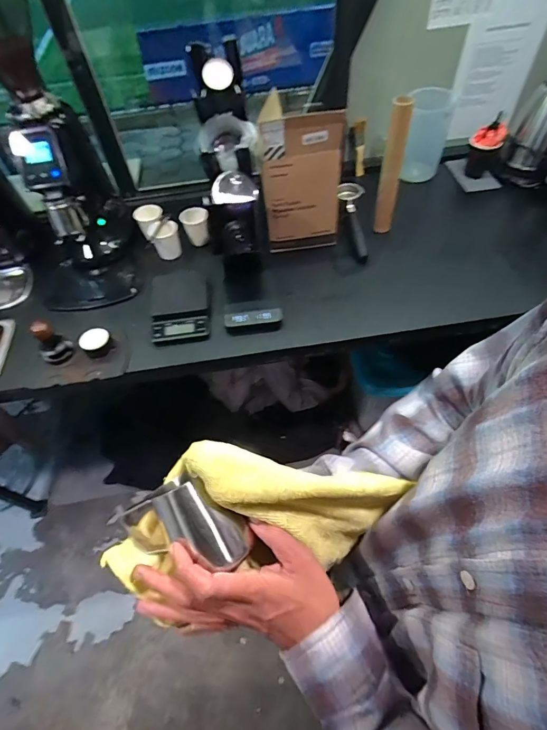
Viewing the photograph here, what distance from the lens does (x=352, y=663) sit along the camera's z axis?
0.32 m

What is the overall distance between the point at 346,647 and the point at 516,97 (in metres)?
1.55

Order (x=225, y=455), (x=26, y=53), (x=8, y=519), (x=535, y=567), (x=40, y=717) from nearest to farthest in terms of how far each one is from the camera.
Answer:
(x=535, y=567) < (x=225, y=455) < (x=26, y=53) < (x=40, y=717) < (x=8, y=519)

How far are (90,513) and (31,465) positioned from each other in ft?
1.00

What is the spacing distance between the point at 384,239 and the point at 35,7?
3.023 feet

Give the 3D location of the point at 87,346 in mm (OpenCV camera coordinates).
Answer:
(-394, -40, 820)

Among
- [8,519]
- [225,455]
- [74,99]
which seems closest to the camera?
[225,455]

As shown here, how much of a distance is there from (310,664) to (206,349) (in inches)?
24.54

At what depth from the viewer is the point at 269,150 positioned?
782 mm

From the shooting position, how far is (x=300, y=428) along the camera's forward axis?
165.3 centimetres

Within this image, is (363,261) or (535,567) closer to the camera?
(535,567)

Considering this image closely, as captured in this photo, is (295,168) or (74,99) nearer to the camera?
(295,168)

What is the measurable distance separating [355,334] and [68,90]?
0.89 meters

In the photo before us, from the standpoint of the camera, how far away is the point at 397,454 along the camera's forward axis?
0.41 meters

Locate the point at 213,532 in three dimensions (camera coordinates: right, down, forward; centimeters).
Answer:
(-5.5, 15.1, 35.0)

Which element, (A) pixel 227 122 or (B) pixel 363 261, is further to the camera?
(B) pixel 363 261

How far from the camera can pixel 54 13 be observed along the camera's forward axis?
84.2 centimetres

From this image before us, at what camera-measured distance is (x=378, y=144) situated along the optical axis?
128.8 centimetres

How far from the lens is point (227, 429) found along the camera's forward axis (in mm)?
1662

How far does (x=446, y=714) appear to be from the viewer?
25.5cm

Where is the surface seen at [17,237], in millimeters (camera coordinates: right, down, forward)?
(-645, -320, 976)

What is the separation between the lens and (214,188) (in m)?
0.86

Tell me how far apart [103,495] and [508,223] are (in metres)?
1.75
